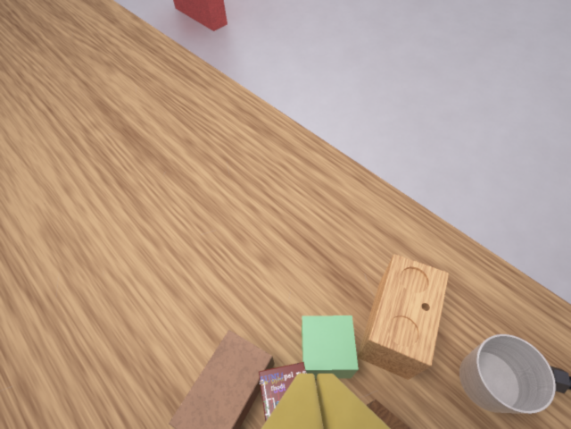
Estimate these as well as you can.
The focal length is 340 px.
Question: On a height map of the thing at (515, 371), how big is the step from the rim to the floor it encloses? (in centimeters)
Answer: 4.5

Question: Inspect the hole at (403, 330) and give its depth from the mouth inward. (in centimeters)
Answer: 0.3

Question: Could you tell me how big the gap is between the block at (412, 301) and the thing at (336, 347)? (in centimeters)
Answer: 0.8

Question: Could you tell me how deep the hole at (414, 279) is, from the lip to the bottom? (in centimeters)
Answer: 0.4

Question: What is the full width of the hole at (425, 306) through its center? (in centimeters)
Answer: 0.7

